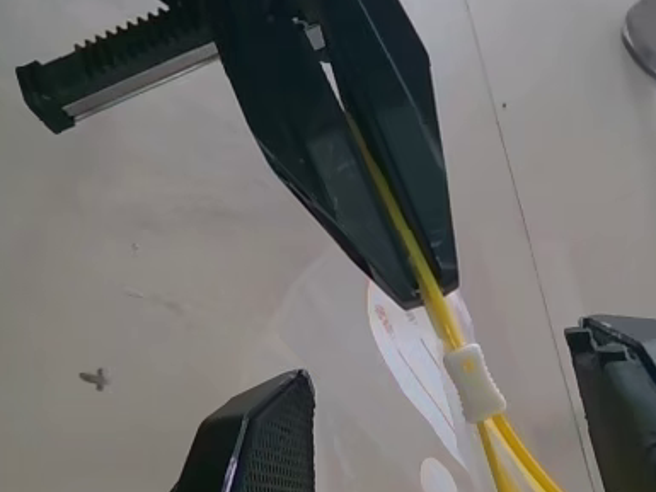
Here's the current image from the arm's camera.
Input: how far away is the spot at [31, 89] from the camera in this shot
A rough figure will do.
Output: about 17 cm
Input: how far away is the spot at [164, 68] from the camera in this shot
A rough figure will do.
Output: about 17 cm
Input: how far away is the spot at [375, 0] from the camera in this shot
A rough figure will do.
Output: about 14 cm
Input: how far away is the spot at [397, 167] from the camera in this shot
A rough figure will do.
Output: about 13 cm
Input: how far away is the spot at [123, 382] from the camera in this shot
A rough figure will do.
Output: about 22 cm
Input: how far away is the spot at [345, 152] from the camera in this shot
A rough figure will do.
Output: about 13 cm
